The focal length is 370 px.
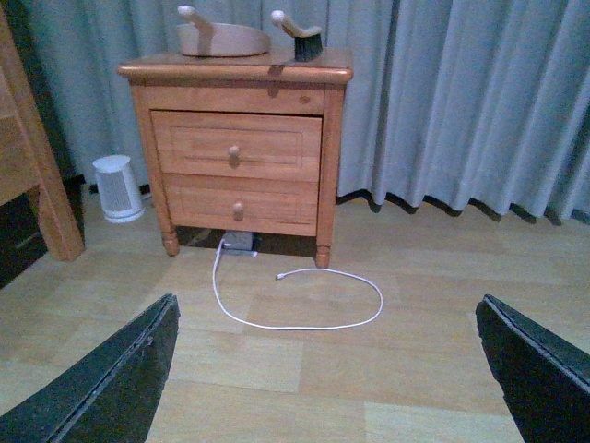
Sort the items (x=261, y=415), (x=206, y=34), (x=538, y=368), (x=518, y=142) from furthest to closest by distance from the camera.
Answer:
(x=518, y=142) > (x=206, y=34) > (x=261, y=415) > (x=538, y=368)

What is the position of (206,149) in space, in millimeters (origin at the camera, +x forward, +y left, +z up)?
(825, 200, 173)

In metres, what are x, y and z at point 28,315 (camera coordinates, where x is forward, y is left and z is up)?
(0.840, 0.617, -0.206)

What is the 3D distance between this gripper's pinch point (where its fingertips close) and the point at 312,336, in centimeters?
73.0

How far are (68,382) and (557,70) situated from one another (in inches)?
44.97

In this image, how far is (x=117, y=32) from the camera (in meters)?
0.945

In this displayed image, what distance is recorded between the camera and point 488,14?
87.3 centimetres

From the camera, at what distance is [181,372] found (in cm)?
71.0

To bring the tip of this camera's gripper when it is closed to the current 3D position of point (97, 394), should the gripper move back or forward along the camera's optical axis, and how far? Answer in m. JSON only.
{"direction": "back", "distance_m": 0.033}

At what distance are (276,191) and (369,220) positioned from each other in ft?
1.536

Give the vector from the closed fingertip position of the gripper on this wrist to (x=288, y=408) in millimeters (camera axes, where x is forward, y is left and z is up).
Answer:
(549, 21, -302)

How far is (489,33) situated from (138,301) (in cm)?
107.5

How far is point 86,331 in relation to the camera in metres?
0.794

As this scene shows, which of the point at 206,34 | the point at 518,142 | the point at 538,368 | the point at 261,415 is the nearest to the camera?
the point at 538,368

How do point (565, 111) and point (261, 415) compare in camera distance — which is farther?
point (565, 111)

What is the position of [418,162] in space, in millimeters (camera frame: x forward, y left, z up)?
(1011, -339, 174)

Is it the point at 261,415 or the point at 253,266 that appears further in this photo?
the point at 253,266

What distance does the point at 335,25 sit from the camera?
0.905 meters

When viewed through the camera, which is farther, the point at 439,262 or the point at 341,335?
the point at 439,262

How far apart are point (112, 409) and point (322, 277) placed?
900mm

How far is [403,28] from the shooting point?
893 millimetres

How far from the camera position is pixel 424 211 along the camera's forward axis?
1.272 metres

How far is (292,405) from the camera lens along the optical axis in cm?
65.4

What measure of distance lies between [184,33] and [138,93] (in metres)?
0.177

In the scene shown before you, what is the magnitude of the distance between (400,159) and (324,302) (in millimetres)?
468

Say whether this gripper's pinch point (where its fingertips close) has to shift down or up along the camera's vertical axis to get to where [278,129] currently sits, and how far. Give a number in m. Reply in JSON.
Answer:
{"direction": "up", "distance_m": 0.227}

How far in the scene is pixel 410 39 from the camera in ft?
2.999
